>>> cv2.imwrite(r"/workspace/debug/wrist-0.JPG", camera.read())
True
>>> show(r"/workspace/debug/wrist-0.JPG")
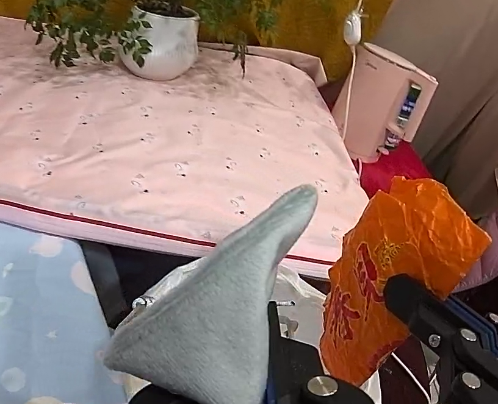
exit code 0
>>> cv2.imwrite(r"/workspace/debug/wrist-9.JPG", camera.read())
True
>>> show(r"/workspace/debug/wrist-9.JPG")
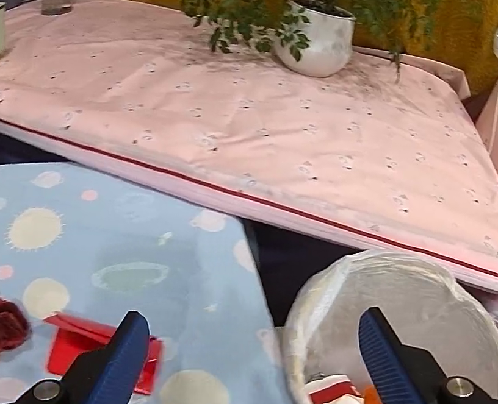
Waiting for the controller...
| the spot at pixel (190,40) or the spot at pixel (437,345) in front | the spot at pixel (437,345) |
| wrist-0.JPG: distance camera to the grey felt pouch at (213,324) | 8.4 centimeters |
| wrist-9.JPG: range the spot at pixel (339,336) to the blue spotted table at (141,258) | 27.2 centimeters |
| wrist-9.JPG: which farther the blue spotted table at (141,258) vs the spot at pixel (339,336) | the spot at pixel (339,336) |
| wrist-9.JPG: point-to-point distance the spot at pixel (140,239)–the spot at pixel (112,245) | 2.9 centimeters |
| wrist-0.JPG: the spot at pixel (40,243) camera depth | 37.3 centimeters |
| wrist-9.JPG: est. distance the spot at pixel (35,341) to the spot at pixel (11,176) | 24.2 centimeters |
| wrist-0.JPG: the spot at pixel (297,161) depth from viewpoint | 61.5 centimeters |
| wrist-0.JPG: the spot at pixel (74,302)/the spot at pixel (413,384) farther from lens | the spot at pixel (413,384) |
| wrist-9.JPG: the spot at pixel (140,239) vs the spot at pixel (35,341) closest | the spot at pixel (35,341) |
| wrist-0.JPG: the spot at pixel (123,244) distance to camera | 40.0 centimeters |
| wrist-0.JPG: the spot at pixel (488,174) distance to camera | 90.8 centimeters |
